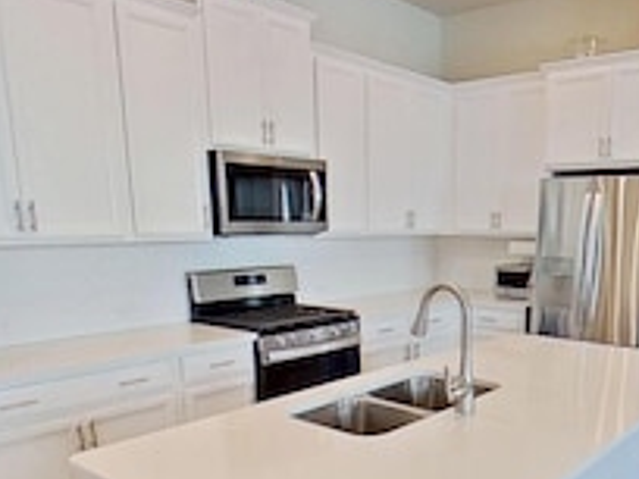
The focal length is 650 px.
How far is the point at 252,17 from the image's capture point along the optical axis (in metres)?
3.59

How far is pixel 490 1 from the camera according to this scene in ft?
16.2

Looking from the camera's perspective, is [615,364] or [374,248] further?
[374,248]

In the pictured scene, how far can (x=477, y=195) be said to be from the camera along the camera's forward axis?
462cm

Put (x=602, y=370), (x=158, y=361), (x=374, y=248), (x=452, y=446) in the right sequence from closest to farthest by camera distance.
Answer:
(x=452, y=446) < (x=602, y=370) < (x=158, y=361) < (x=374, y=248)

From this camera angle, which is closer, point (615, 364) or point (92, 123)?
point (615, 364)

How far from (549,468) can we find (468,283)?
3.74 m

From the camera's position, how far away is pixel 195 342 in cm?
296

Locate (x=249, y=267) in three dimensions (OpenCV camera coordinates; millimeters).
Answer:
(-353, 216, 3863)

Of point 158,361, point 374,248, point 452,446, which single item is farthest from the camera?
point 374,248

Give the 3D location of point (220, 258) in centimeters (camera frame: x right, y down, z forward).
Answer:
(-49, 16, 376)

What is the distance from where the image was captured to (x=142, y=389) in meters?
2.77

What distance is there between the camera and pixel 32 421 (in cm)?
249

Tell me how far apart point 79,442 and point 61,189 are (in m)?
1.04

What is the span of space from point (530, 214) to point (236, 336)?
2.30m

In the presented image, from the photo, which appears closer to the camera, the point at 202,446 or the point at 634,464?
the point at 202,446

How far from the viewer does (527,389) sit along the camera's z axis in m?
1.97

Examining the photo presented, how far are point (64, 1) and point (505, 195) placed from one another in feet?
9.18

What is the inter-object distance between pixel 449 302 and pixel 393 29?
196 centimetres

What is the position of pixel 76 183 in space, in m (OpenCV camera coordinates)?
(-0.96, -0.18, 2.97)

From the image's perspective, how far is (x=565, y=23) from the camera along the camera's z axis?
4600 millimetres

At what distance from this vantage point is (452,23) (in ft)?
17.2

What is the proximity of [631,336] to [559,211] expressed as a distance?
886 mm
